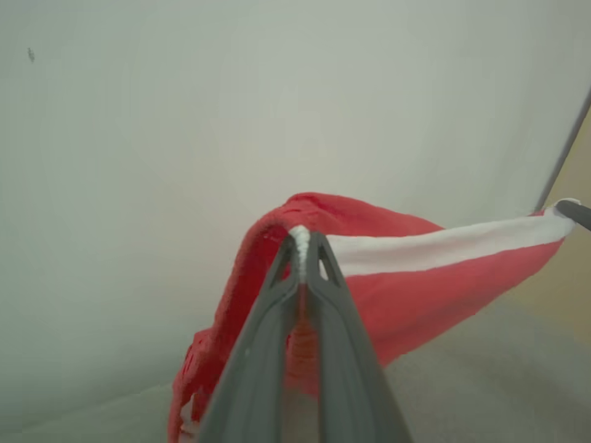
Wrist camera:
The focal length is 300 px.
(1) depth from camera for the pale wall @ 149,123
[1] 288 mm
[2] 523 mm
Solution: [1]
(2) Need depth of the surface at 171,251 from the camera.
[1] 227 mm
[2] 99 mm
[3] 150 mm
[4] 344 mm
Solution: [4]
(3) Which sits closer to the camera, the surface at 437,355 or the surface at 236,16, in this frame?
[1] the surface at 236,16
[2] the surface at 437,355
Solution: [1]
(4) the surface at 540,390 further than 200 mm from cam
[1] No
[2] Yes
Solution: [2]
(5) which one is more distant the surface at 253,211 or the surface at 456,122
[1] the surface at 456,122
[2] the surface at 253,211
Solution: [1]
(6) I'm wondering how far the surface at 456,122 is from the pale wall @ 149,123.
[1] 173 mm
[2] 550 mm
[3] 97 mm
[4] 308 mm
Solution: [2]
